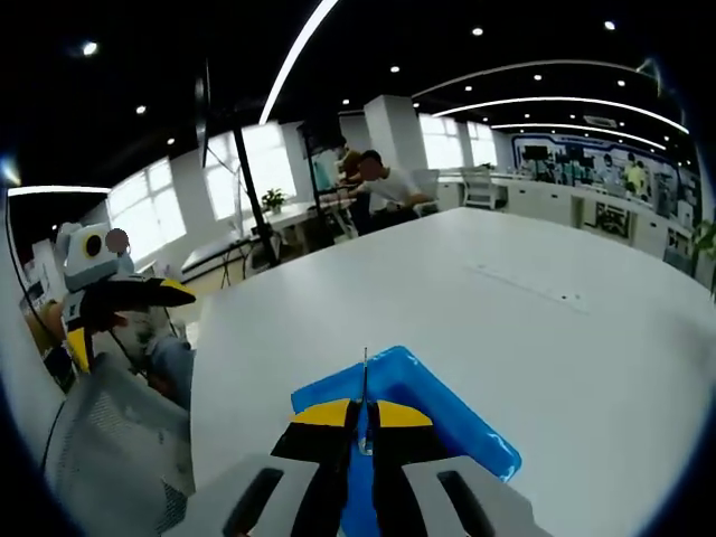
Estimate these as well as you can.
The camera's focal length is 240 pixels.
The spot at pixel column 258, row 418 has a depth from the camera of 0.2 metres.
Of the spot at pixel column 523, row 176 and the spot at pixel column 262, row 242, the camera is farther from the spot at pixel column 523, row 176.
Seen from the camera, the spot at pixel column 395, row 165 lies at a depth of 3.3 metres.
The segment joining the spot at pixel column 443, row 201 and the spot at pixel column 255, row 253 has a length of 2.4 metres.
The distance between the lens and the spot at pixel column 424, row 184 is 2.0 metres.
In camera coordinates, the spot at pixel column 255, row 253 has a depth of 2.2 metres.
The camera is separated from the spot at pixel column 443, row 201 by 2.9 metres.
